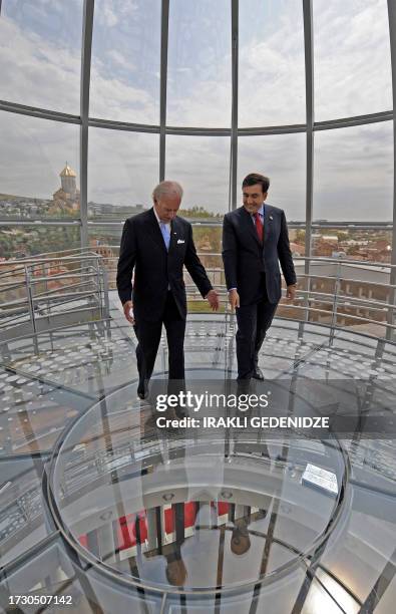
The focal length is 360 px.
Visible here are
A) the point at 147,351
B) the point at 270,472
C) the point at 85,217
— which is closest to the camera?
the point at 270,472

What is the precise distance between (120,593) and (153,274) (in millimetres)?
1317

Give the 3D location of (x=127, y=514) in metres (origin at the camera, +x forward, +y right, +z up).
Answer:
(1.50, -0.29, -0.87)

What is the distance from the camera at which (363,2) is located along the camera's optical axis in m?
4.41

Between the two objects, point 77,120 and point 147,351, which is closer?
point 147,351

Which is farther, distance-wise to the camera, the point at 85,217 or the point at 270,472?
the point at 85,217

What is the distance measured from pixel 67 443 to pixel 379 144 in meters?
5.05

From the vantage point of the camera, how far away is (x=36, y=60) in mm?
4547

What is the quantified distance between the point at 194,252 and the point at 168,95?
13.9ft

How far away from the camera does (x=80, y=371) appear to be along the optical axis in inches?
103

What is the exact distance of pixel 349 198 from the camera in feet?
16.7

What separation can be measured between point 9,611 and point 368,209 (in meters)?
5.28

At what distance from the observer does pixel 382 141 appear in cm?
465

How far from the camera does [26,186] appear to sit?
480 cm

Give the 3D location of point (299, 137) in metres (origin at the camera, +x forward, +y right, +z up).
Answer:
(5.27, 1.49, 2.49)

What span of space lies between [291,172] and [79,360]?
427 cm

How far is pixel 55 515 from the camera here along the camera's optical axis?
4.65 ft

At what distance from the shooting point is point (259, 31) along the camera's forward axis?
4.96m

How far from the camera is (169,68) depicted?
5.13 metres

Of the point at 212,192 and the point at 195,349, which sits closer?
the point at 195,349

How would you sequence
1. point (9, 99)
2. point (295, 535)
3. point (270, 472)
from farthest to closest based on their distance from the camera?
point (9, 99) > point (270, 472) > point (295, 535)

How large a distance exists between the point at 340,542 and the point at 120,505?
89 centimetres

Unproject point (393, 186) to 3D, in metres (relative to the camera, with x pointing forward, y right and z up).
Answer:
(4.56, 2.49, 1.54)
